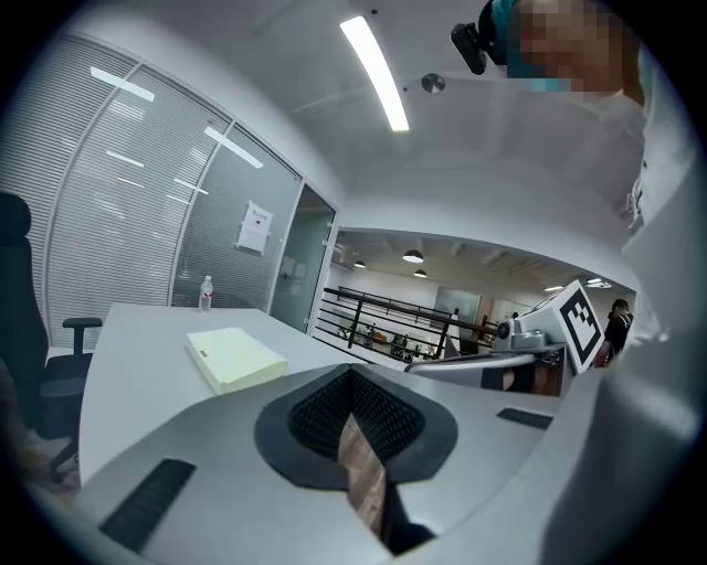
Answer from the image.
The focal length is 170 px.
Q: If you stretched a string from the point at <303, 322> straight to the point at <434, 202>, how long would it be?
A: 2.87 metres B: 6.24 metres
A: A
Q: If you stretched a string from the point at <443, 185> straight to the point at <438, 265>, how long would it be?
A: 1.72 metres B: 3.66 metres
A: B
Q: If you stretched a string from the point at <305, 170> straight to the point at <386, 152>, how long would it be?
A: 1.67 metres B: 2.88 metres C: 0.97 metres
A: A
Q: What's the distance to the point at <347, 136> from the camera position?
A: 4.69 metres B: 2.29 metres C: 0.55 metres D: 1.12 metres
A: B
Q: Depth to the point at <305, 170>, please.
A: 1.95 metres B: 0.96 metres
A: A
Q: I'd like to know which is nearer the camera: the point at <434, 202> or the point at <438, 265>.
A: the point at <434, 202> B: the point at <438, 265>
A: A
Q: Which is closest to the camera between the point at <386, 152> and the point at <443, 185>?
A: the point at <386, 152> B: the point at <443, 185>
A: B
